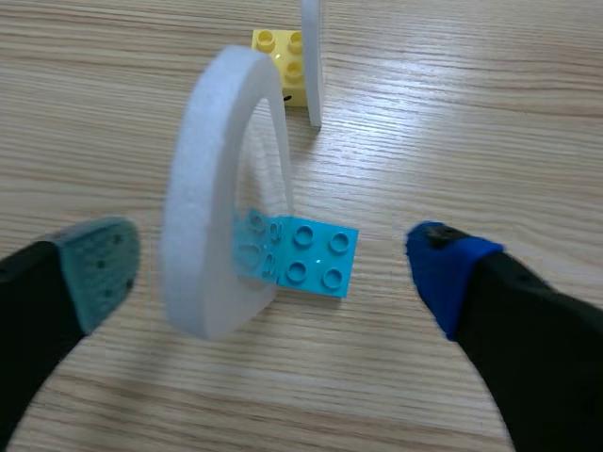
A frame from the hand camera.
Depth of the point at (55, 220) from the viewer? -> 7.7 in
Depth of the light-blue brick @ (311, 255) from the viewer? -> 6.6 in
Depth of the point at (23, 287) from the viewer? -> 3.0 in
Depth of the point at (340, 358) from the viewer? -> 7.2 in
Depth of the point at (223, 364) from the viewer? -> 7.2 in
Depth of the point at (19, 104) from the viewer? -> 8.1 in
